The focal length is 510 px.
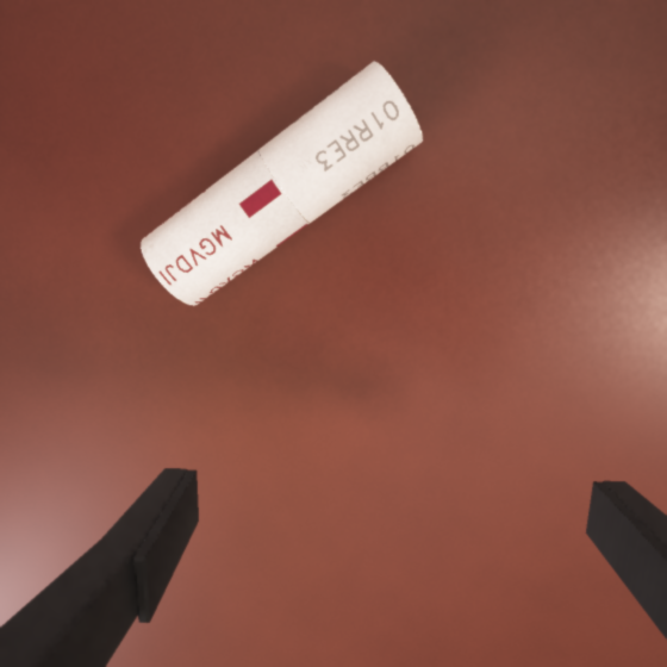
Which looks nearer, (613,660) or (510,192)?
(510,192)

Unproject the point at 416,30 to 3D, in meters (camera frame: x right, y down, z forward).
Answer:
(0.020, -0.075, 0.126)

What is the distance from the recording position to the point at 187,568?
0.163 metres

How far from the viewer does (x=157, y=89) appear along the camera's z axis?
132 mm

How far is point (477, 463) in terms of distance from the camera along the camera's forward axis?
15.0 cm

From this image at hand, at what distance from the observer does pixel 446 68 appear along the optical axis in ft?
0.418

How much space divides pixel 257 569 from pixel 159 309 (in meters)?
0.087

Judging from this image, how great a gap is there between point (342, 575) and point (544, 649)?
0.225 feet

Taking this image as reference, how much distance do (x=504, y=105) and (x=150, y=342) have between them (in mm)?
114

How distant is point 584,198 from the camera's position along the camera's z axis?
0.132 meters

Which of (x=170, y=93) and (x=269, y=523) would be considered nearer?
(x=170, y=93)

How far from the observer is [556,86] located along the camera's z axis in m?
0.127

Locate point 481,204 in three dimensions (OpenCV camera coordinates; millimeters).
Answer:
(39, -34, 134)

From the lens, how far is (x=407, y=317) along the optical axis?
0.464 ft

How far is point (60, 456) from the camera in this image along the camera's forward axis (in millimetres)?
157

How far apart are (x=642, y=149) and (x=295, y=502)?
13.5 centimetres
